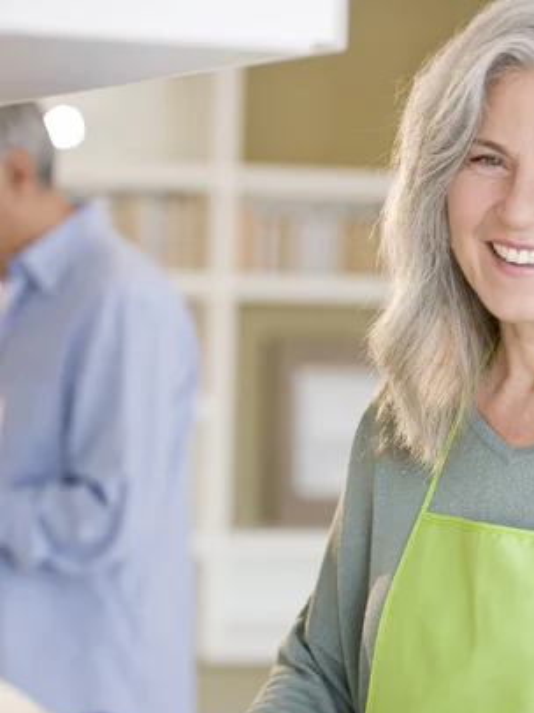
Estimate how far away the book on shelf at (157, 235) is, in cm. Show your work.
Edges: (112, 216), (205, 216)
Actual size ≈ 25.4 cm
Size in the image = 205 - 112 = 93 px
Focal length ≈ 2560 px
Distance = focal length * actual size / size in the image = 2560 * 25.4 / 93 = 699.2 cm
